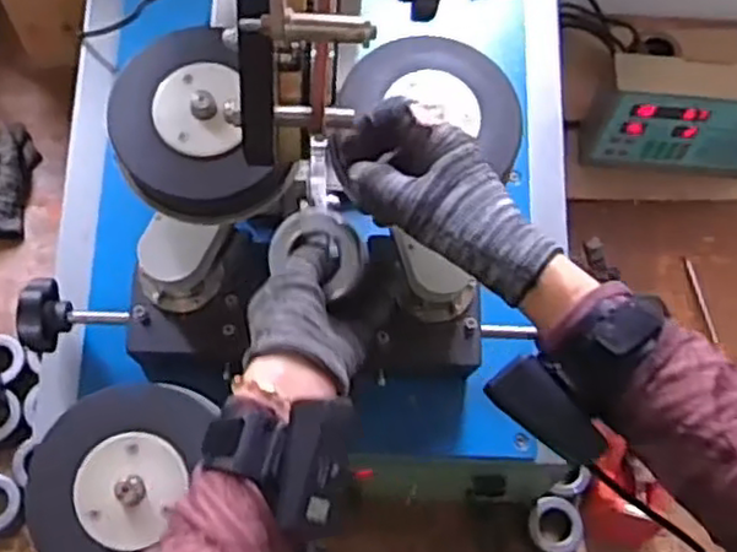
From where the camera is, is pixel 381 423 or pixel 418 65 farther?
pixel 381 423

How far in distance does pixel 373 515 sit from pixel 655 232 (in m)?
0.514

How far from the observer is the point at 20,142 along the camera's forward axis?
102.7 centimetres

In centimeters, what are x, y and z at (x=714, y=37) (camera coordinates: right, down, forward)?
(49.8, -34.4, 121.0)

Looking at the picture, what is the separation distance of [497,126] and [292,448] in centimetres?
29.3

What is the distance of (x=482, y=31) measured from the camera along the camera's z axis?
2.924 feet

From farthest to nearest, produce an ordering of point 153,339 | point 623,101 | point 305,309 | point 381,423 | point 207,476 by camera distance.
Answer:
point 623,101
point 381,423
point 153,339
point 305,309
point 207,476

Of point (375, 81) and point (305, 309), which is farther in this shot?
point (375, 81)

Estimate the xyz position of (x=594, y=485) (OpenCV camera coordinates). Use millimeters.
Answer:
(244, 226, 892)

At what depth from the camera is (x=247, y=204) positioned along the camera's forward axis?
602 mm

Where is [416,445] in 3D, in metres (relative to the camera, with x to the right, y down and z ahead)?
(0.045, 0.160, 0.770)

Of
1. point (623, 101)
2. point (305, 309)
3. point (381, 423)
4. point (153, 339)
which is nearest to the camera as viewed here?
point (305, 309)

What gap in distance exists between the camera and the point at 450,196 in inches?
18.80

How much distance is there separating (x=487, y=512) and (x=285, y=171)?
1.539 feet

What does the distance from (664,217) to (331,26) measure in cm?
83.9

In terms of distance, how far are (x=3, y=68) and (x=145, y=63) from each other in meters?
0.625

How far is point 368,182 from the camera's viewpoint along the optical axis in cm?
49.6

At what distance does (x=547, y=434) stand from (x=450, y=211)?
5.44 inches

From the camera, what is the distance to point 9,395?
2.886 feet

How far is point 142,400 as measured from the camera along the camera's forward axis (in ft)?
1.677

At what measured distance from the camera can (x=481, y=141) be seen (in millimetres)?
593

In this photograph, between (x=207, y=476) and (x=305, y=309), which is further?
(x=305, y=309)

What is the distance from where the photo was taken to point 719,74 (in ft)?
3.171
